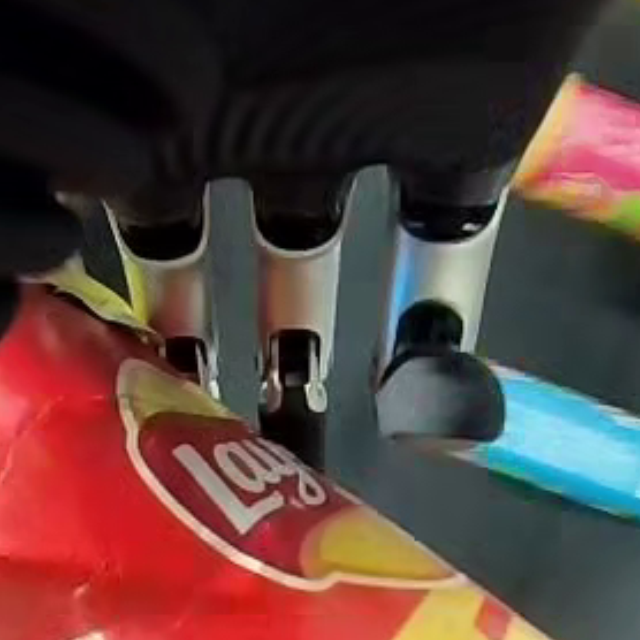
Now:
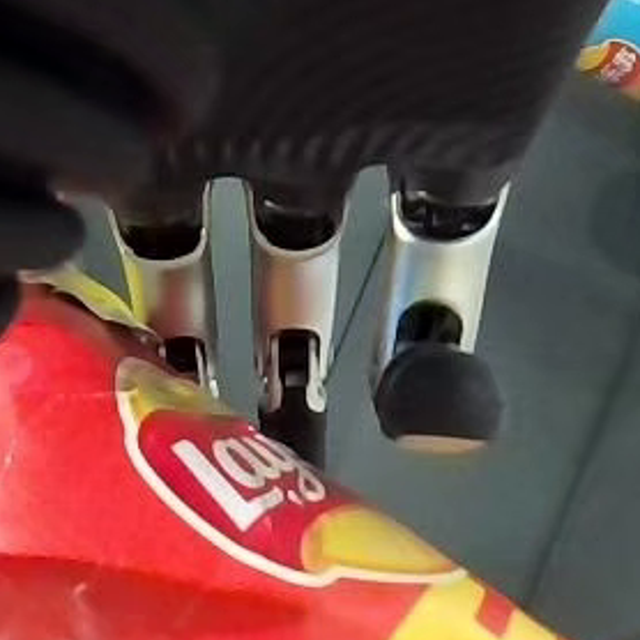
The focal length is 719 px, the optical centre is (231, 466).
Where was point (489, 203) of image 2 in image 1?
on the gripper
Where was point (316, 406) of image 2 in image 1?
on the gripper
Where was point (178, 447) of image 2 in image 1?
moved
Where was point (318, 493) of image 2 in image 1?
on the gripper
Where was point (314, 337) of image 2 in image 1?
on the gripper
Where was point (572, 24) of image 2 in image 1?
on the gripper
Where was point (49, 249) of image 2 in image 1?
on the gripper
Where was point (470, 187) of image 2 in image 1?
on the gripper
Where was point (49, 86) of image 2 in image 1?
on the gripper
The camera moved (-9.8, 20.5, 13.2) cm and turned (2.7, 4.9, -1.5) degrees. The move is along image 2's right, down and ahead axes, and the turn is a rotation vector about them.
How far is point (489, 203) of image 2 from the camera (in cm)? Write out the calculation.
Same point in image 1: it moves with the camera, so can't triangulate
Depth by eye ~ 11.6 cm
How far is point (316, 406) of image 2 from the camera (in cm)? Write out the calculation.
Same point in image 1: it moves with the camera, so can't triangulate
Depth by eye ~ 16.2 cm
